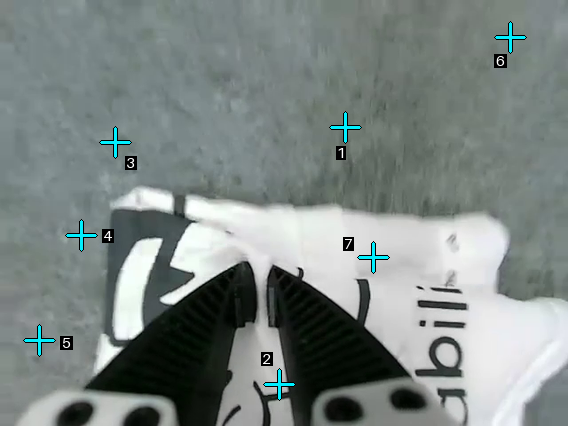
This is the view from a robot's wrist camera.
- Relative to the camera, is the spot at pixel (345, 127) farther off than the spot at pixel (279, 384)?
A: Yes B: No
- A
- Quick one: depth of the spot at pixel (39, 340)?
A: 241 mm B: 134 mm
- B
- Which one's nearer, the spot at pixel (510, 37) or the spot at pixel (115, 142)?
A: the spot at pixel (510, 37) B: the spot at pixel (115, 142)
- B
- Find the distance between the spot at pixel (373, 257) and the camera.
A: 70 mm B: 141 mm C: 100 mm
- B
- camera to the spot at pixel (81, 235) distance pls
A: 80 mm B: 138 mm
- B
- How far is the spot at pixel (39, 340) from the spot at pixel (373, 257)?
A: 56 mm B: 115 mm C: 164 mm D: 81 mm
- B
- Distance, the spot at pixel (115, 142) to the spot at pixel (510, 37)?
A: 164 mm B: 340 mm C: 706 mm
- A
